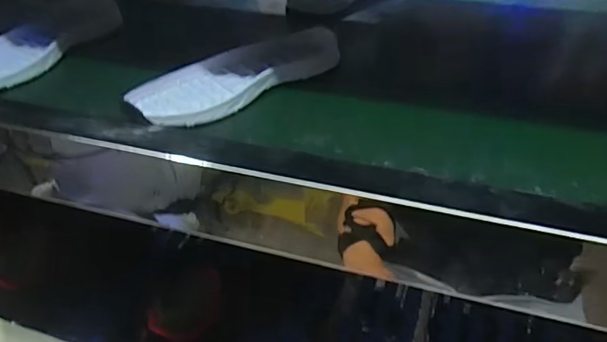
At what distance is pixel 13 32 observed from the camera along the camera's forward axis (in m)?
0.671

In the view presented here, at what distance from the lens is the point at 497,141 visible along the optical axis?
0.514 meters

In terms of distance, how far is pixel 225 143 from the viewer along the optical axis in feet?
1.609

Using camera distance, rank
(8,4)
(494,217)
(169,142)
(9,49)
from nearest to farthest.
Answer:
(494,217)
(169,142)
(9,49)
(8,4)

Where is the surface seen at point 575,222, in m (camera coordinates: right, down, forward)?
(0.203, 0.039, 0.398)

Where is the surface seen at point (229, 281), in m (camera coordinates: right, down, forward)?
(-0.105, 0.157, 0.735)

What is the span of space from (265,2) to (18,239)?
0.503 metres

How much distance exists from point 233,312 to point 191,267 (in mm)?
106

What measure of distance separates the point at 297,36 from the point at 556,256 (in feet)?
1.229

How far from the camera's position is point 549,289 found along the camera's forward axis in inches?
16.06

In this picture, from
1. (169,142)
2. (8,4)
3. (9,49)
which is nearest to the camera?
(169,142)

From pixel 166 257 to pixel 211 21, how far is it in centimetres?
33.9

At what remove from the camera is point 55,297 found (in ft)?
2.592

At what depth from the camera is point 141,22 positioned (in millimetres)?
735

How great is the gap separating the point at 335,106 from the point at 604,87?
0.575m

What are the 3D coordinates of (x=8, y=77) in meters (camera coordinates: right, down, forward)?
(-0.332, -0.105, 0.584)

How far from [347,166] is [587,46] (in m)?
0.638

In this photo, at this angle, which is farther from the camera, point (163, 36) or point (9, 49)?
point (163, 36)

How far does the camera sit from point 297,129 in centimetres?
53.0

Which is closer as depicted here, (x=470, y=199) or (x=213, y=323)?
(x=470, y=199)

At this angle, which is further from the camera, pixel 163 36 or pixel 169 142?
pixel 163 36

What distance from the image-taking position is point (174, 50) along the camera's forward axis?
2.298ft

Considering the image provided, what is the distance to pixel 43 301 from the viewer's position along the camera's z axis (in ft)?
2.554
